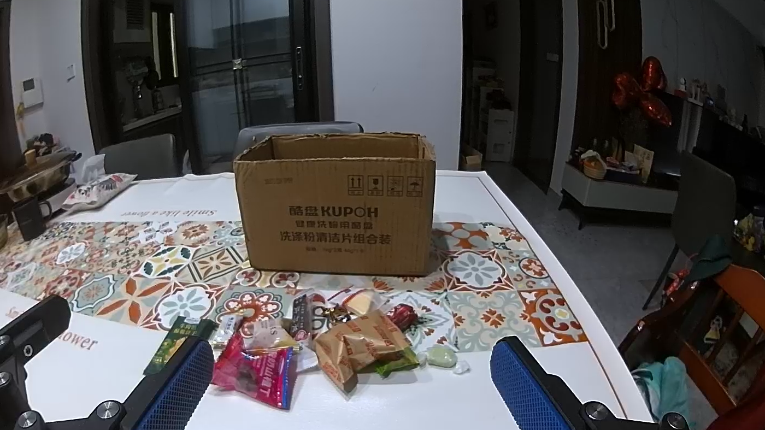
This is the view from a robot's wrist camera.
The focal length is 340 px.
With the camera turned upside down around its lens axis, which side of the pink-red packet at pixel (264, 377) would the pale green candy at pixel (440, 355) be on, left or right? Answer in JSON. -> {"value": "left"}
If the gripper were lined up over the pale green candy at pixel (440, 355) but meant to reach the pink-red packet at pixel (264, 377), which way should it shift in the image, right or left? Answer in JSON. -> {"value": "left"}
